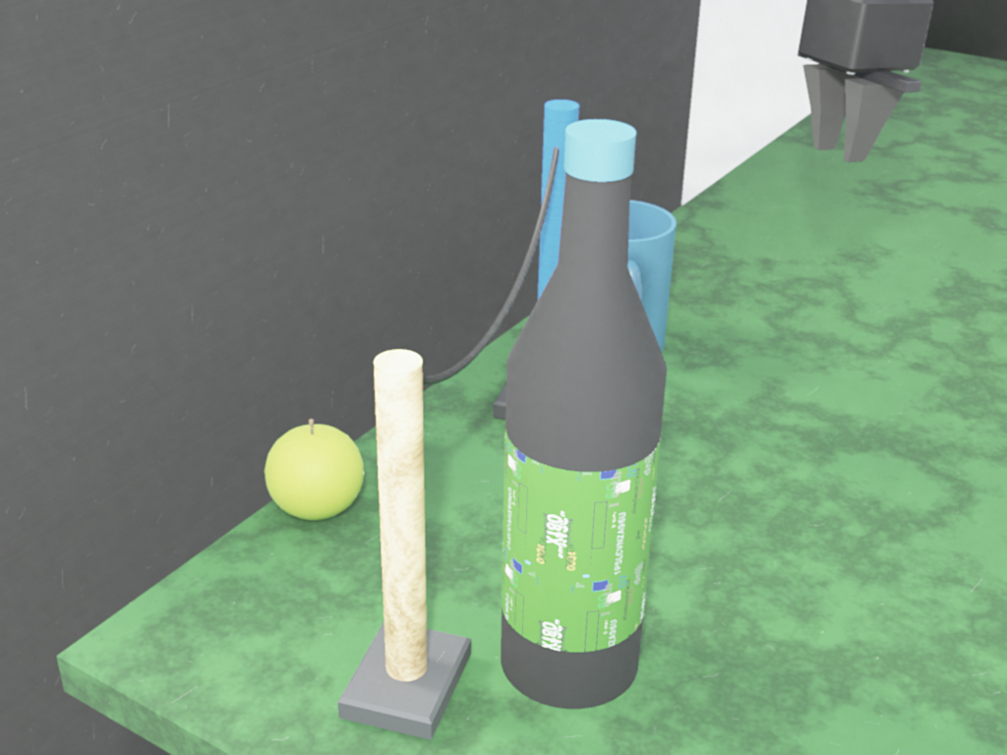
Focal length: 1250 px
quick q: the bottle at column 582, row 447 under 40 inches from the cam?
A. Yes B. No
A

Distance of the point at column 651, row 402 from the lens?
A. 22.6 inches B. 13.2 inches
A

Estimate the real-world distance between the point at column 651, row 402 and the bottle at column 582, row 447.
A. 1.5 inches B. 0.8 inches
A

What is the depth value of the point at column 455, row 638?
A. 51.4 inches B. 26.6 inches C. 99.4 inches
B

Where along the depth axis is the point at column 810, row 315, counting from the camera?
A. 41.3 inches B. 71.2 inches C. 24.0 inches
A

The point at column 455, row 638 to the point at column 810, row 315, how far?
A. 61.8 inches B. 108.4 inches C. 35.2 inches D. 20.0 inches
D

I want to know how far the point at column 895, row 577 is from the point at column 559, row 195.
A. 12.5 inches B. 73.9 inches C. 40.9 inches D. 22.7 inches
A

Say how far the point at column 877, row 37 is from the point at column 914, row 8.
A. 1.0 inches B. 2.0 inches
A

